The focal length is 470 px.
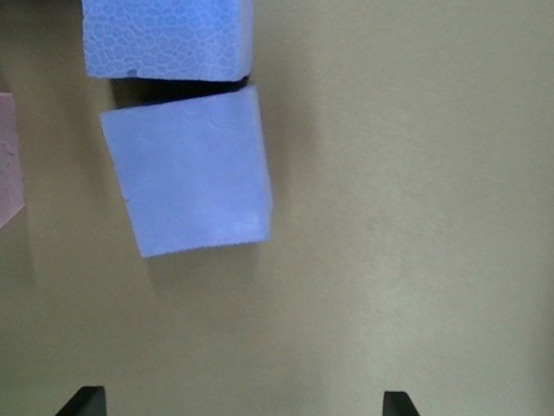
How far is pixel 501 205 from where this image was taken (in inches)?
9.94

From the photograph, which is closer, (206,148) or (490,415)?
(206,148)

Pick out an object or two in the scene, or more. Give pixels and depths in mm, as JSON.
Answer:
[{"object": "end purple cube", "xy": [194, 172], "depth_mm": 189}]

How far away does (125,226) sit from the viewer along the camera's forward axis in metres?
0.26

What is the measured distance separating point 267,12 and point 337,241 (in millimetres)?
121

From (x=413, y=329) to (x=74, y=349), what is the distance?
8.10 inches

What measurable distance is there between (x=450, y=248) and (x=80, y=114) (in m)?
0.21

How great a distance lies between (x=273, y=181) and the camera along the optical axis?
248 mm

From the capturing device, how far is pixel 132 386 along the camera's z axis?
0.947ft

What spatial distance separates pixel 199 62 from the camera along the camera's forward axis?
17.3 cm

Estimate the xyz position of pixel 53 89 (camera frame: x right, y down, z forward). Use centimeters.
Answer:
(-11.0, -5.9, 23.5)

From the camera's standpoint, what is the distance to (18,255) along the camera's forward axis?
0.26 metres

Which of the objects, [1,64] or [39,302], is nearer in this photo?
[1,64]

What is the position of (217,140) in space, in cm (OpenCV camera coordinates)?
(-2.3, -2.6, 18.5)

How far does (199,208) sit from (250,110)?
4.4 centimetres

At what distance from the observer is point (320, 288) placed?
26.8 cm

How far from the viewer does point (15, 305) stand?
0.889ft

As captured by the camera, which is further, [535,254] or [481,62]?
[535,254]
